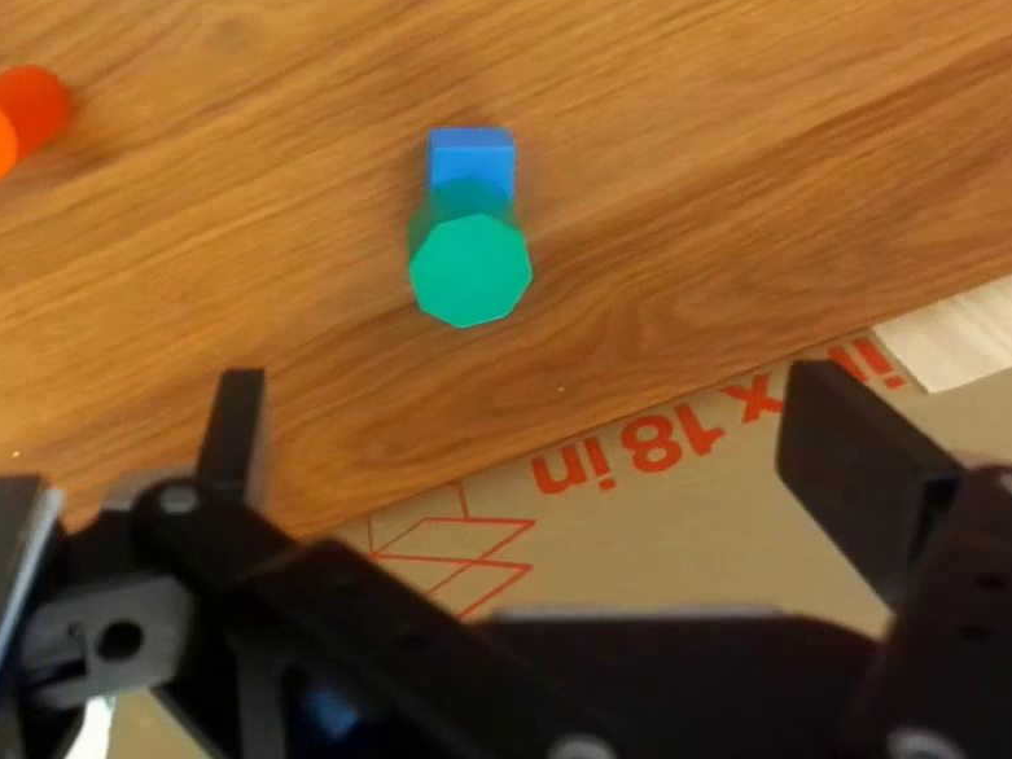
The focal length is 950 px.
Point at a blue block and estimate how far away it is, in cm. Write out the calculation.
Position in the image: (468, 152)
Edge pixels: (429, 159), (515, 164)
Size in the image = sqrt((515 - 429)^2 + (164 - 159)^2) = 86 px
True size: about 3.0 cm
Distance = focal length * true size / size in the image = 950 * 3.0 / 86 = 33.1 cm
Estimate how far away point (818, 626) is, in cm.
9.5
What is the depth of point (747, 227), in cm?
38.3
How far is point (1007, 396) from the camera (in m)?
0.36
